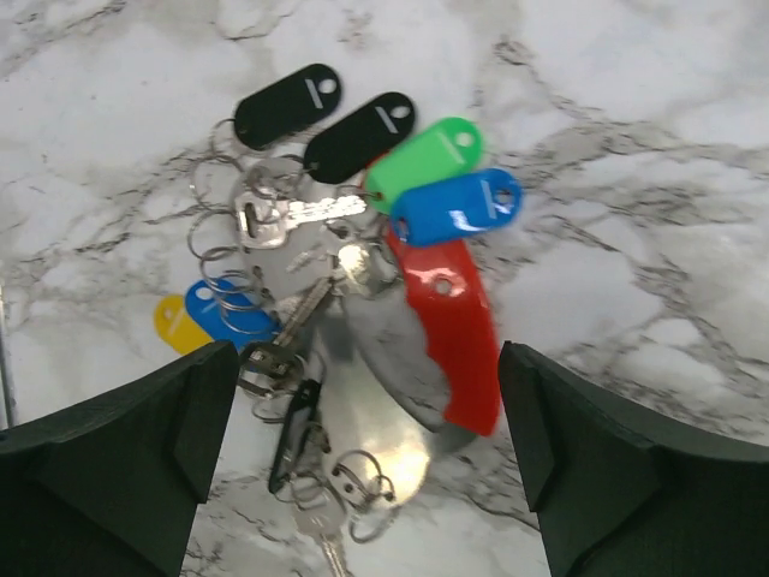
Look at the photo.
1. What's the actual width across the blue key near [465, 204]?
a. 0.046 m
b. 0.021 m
b.
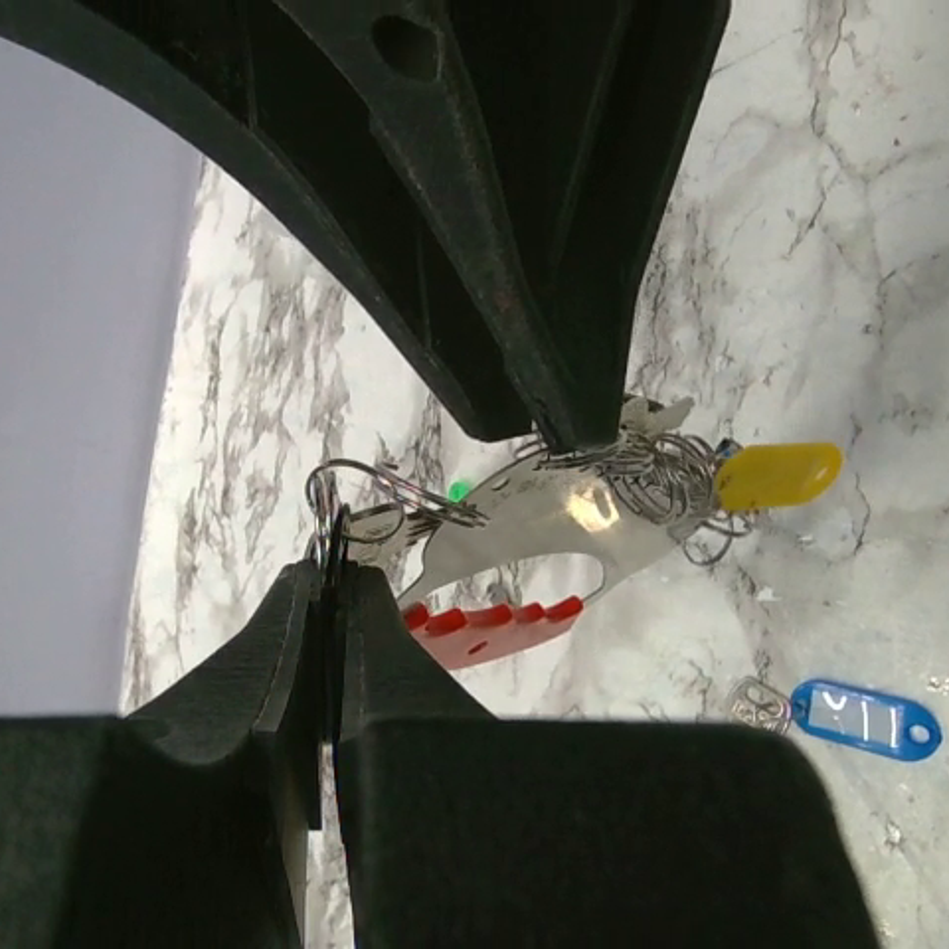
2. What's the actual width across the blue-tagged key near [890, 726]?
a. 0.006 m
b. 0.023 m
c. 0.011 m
b.
